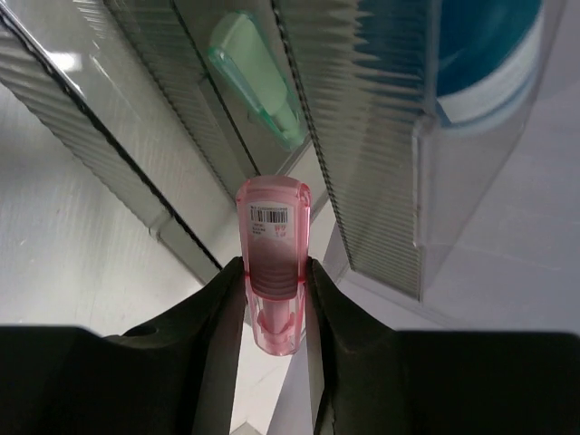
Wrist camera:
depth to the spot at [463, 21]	11.7 cm
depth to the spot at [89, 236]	20.0 cm
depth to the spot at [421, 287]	20.8 cm
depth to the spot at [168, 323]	7.8 cm
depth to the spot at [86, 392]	3.5 cm
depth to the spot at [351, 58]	10.7 cm
